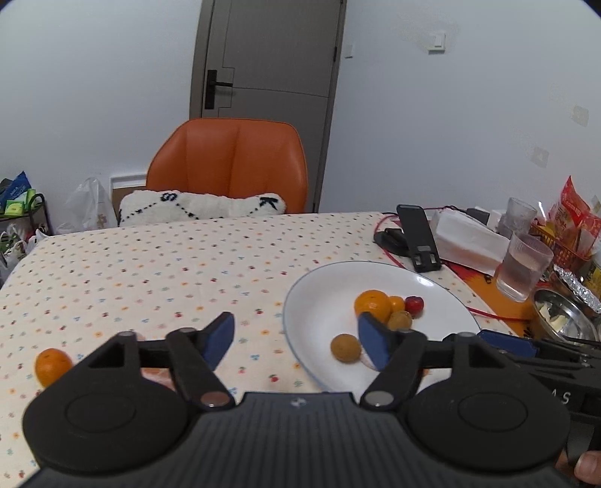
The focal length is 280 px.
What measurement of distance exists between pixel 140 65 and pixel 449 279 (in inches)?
66.31

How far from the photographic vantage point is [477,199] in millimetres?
815

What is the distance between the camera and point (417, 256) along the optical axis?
41.2 centimetres

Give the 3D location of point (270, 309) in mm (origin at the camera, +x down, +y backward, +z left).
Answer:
(63, -299, 30)

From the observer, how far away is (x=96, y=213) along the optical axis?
1.182 metres

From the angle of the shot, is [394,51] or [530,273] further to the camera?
[394,51]

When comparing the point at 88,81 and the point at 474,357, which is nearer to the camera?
the point at 474,357

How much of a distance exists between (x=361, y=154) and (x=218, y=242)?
1213 mm

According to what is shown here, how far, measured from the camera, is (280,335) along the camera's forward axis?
10.54 inches

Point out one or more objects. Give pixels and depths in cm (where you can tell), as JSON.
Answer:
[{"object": "tablecloth", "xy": [150, 263], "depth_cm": 34.3}, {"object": "small orange", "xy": [53, 366]}]

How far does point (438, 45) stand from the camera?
0.779 m

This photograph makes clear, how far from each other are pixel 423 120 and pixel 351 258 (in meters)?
0.902

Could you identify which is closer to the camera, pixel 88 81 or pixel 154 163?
pixel 154 163

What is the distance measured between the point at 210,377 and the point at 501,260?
49.0 cm

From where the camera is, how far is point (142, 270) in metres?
0.328

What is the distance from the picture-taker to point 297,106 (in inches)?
60.95

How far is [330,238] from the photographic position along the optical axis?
463mm

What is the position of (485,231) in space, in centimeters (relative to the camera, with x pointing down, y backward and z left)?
(-3.3, -39.5, -31.5)
